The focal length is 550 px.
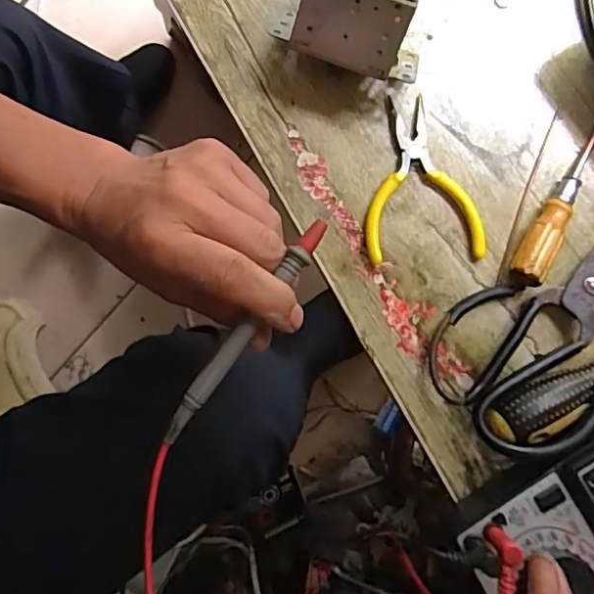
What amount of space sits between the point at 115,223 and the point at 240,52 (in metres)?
0.20

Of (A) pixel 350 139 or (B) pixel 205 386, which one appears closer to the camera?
(B) pixel 205 386

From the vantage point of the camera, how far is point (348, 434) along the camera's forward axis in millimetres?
868

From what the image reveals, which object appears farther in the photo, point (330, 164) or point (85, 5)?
point (85, 5)

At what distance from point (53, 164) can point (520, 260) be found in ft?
1.00

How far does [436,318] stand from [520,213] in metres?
0.10

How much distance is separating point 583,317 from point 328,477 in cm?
54.7

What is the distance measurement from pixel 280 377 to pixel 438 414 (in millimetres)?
110

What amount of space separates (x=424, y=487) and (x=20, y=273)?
0.65m

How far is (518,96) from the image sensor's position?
41.1 cm

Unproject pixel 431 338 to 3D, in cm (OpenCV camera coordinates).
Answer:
(8.7, 2.2, 39.7)

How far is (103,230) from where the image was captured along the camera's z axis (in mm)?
288

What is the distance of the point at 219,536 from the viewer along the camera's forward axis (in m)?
0.83

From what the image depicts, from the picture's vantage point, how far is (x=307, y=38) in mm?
344

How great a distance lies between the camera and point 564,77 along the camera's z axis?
40.8 centimetres

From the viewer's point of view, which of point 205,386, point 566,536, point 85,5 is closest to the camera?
point 205,386

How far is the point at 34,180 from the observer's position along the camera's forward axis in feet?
0.99

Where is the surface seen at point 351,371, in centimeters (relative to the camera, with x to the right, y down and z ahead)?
(7.5, 9.8, 88.4)

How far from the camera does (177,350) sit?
0.37 meters

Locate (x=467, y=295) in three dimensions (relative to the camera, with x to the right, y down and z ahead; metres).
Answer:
(0.113, -0.007, 0.399)

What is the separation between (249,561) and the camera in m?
0.84

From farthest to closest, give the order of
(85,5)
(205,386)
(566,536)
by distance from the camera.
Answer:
1. (85,5)
2. (566,536)
3. (205,386)

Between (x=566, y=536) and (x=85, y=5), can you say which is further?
(x=85, y=5)
